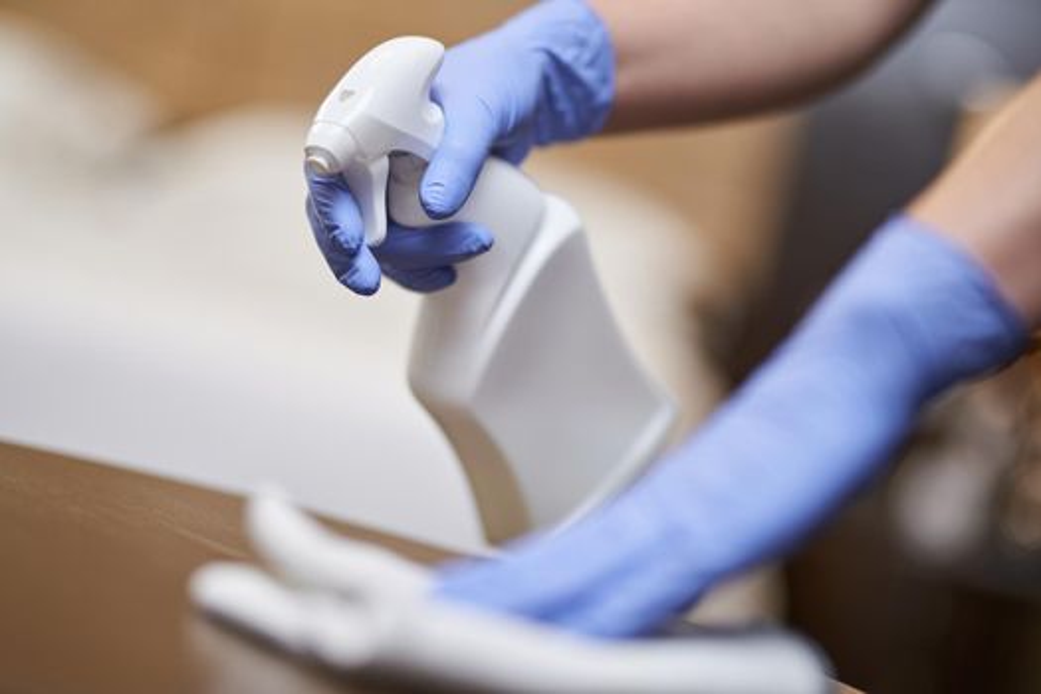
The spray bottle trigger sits 4 feet from the camera.
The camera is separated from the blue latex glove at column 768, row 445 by 4 feet.
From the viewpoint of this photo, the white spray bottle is 4 feet away.
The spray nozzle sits 4 feet from the camera.
